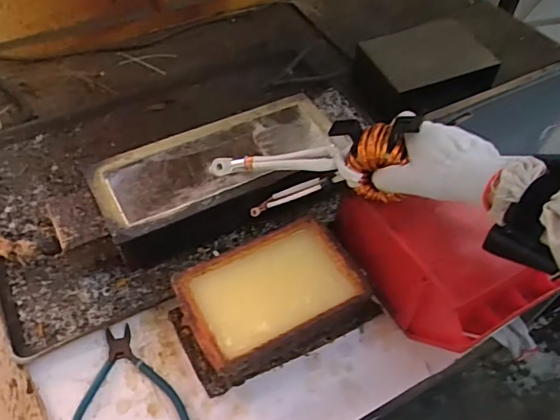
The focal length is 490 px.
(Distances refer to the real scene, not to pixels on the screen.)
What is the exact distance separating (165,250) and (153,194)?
8.1 centimetres

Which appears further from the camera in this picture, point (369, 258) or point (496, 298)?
point (369, 258)

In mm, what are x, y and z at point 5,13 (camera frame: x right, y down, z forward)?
(-500, -359, 891)

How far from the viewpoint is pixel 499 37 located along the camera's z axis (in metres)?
1.065

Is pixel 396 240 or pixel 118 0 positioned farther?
pixel 118 0

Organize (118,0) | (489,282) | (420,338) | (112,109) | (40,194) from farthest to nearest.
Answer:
(118,0), (112,109), (40,194), (420,338), (489,282)

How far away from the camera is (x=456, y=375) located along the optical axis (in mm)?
1478

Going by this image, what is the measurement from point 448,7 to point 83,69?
33.11 inches

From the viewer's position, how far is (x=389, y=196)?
0.574 metres

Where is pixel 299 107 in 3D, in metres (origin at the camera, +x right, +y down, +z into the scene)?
(0.030, -0.156, 0.749)

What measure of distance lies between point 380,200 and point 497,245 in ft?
0.464

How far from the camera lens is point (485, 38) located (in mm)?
1062

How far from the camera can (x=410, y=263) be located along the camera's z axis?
1.822 ft

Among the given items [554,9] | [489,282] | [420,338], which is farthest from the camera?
[554,9]

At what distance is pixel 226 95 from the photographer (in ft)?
2.830

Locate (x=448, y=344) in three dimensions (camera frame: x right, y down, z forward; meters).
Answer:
(0.190, 0.152, 0.551)

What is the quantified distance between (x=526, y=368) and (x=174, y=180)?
1456 mm

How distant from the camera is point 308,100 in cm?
75.6

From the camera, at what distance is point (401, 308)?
603mm

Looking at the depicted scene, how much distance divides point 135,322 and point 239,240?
176 mm

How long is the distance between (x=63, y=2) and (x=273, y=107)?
499 millimetres

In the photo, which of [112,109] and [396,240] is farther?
[112,109]

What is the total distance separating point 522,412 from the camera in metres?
1.520
